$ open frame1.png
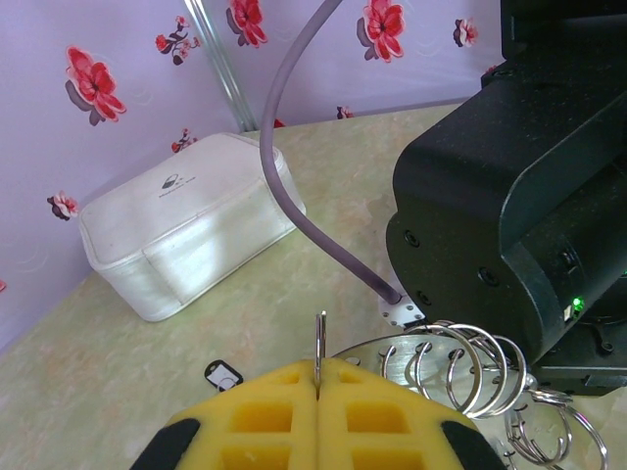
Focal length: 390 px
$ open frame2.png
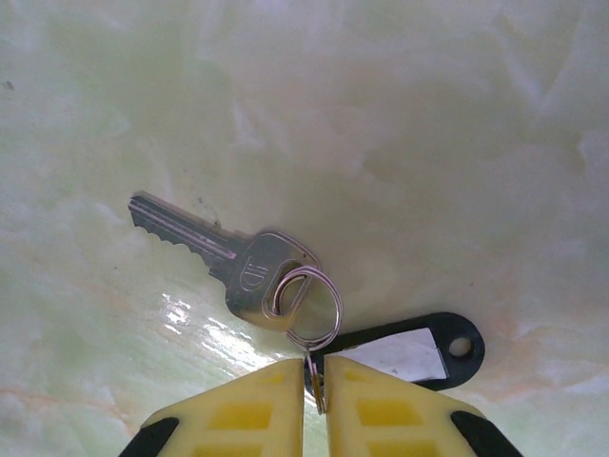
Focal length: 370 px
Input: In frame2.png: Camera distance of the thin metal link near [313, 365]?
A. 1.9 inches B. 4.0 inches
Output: B
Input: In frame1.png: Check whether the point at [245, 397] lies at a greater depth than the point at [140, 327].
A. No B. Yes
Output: A
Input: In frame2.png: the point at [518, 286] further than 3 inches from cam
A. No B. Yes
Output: B
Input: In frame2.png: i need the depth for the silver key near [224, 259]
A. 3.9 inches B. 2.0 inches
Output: A
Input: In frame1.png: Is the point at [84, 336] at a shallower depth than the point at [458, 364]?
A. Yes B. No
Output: B
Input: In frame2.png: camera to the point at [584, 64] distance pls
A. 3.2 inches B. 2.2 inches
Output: A
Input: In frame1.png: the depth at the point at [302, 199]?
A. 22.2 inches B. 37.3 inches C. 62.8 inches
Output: A
